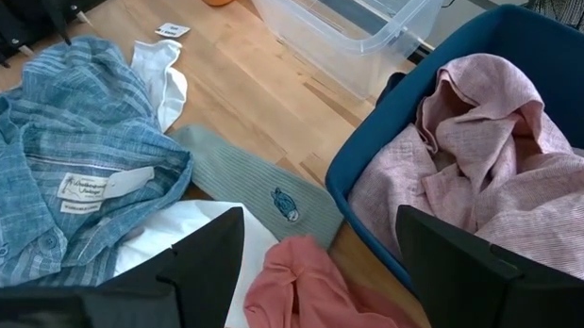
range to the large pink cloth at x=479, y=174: 25.2 cm
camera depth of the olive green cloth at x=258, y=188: 38.6 cm
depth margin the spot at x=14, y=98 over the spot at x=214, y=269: 30.9 cm
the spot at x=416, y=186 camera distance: 28.9 cm
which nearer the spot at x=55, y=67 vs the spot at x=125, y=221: the spot at x=125, y=221
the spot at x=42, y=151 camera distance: 32.7 cm
